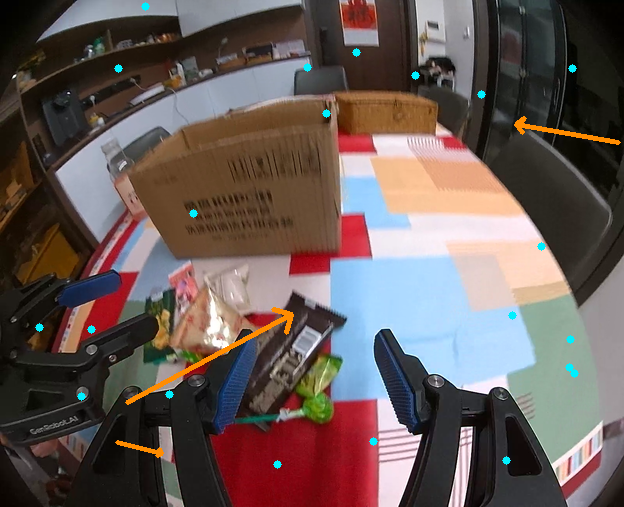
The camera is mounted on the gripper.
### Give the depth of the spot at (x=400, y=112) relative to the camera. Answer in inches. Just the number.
18.7

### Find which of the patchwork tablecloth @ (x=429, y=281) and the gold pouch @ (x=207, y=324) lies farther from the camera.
patchwork tablecloth

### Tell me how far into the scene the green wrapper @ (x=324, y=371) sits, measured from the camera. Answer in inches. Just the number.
7.1

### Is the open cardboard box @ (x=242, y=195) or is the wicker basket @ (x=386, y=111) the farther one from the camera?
wicker basket

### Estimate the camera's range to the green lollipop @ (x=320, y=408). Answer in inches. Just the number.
6.3

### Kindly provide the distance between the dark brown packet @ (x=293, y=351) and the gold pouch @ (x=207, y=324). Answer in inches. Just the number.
3.1

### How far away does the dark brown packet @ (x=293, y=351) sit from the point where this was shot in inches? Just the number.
7.8

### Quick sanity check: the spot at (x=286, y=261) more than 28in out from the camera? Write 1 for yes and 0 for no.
0

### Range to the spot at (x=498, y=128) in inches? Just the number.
45.4

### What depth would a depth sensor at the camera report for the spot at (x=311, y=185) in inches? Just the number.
8.2

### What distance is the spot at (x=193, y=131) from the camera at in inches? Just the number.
11.4

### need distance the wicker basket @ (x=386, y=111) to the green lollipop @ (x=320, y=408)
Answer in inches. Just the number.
23.7

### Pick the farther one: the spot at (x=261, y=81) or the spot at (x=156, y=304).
spot at (x=261, y=81)

